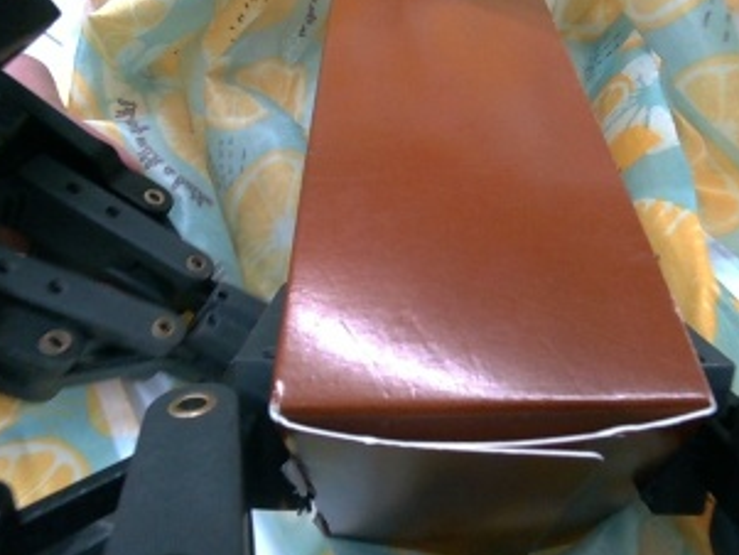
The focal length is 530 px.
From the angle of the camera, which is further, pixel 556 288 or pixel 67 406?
pixel 67 406

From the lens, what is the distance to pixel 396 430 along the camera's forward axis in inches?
2.54

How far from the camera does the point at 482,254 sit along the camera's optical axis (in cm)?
7.7

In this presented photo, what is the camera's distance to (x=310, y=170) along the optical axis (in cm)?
8.9

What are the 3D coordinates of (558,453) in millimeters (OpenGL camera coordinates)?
(24, -22, -65)

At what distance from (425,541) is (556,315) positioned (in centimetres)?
4.8

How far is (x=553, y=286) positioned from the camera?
0.239ft

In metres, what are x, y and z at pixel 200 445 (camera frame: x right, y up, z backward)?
(-0.020, -0.019, -0.063)

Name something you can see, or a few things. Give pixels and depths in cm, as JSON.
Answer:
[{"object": "box", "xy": [467, 202], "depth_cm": 8.4}]

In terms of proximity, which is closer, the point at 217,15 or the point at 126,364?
the point at 126,364

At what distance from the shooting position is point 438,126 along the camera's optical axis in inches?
3.78

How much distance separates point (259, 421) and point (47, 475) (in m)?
0.113

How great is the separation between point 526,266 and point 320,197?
34mm

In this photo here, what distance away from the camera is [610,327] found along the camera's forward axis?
2.68 inches

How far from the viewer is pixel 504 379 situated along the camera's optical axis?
0.064m

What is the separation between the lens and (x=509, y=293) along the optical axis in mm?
72

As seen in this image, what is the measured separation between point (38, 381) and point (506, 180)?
0.104 meters

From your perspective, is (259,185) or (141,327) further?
(259,185)
